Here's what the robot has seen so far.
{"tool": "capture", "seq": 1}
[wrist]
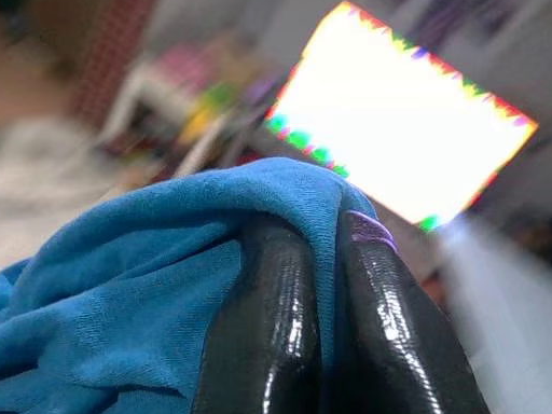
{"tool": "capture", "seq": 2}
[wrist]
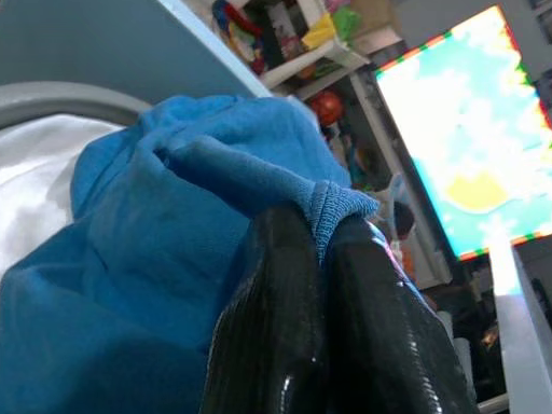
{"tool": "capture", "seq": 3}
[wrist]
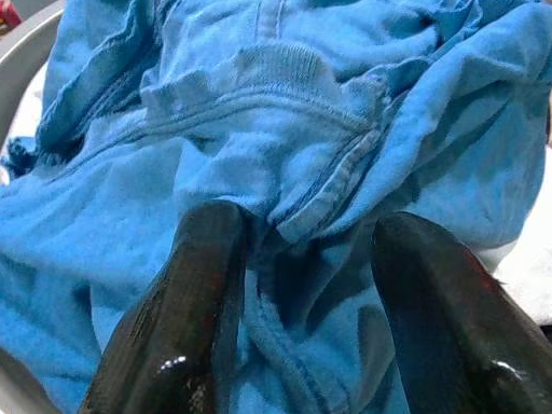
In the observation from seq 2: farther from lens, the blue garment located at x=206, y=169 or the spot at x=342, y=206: blue garment located at x=206, y=169
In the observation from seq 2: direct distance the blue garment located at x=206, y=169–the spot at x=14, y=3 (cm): 25.7
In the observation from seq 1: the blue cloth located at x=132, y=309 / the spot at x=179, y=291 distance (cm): 1.2
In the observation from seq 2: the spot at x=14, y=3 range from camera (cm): 28.7
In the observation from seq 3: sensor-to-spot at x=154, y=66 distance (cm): 16.3
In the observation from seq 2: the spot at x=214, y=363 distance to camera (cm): 6.3
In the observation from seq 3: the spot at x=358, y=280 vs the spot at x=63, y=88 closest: spot at x=358, y=280
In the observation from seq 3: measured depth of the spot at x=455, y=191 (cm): 15.3
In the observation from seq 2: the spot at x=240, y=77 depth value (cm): 34.2
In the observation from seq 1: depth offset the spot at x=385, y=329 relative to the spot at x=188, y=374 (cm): -2.5
